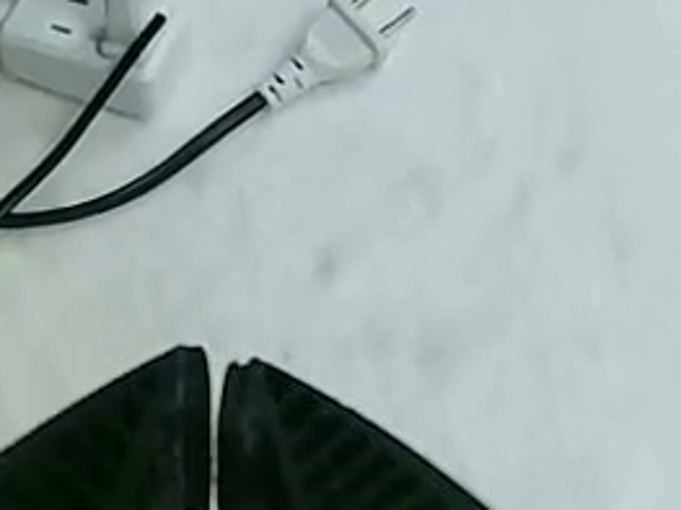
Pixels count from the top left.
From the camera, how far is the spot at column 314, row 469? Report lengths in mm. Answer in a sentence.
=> It's roughly 117 millimetres from the lens.
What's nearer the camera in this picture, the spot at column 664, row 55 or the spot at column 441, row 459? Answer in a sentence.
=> It's the spot at column 441, row 459.
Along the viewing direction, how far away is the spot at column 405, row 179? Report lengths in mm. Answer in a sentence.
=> The camera is 315 millimetres from the spot at column 405, row 179.
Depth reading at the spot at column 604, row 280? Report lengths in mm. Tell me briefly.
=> 304 millimetres.
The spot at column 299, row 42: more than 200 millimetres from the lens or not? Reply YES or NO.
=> YES
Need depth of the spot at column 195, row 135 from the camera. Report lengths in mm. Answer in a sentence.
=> It's roughly 314 millimetres from the lens.
